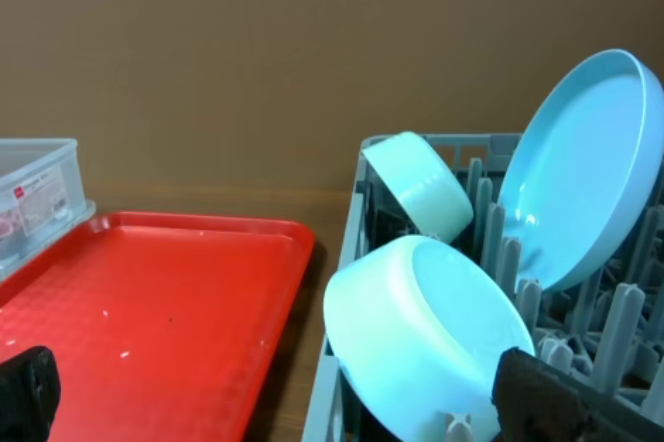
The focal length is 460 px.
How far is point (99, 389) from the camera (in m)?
0.34
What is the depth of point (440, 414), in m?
0.20
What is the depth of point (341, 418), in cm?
21.2
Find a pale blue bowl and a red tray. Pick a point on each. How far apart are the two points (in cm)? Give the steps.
Pale blue bowl: pixel (584, 168), depth ≈ 34.6 cm
Red tray: pixel (154, 297), depth ≈ 44.3 cm
Difference across the image ≈ 37.1 cm
Depth difference = 44.3 − 34.6 = 9.7 cm
Straight-line distance = √(difference across the image² + depth difference²) = √(37.1² + 9.7²) = 38.3 cm
